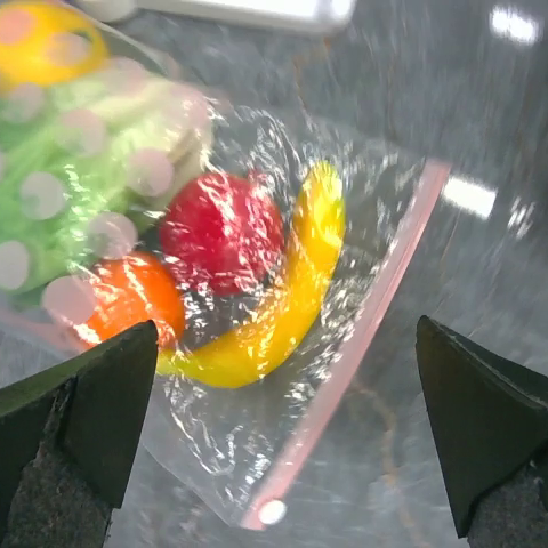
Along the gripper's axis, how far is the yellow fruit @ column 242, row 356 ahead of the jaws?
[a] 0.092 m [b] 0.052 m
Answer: b
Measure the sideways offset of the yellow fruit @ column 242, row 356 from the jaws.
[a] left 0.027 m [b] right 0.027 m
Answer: a
